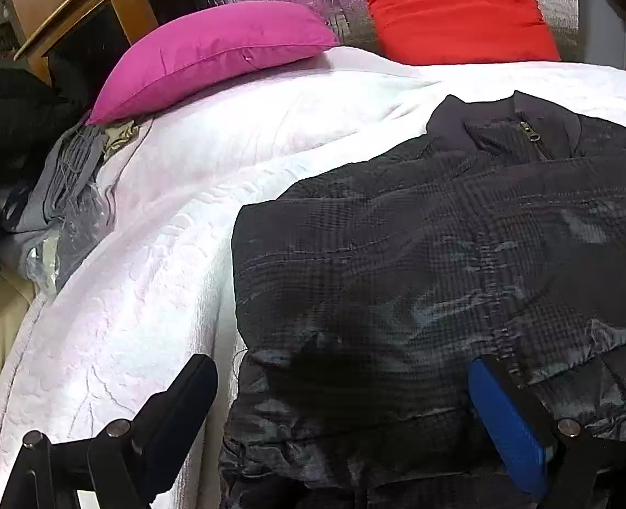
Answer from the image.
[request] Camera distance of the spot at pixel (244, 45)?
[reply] 36.8 centimeters
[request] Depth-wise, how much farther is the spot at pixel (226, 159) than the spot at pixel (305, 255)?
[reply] 25.2 centimeters
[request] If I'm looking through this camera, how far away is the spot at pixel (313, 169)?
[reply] 36.0 centimeters
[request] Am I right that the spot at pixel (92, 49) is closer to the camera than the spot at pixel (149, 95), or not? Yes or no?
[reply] no
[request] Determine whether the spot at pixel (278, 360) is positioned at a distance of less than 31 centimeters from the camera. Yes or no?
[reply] yes
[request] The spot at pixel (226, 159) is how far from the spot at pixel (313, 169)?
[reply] 15.4 centimeters
